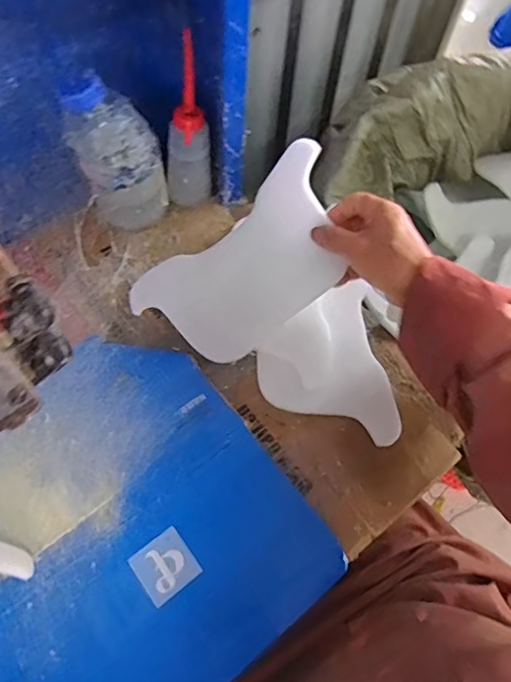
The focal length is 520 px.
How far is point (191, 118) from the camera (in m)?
0.538
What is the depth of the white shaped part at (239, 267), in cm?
53.1
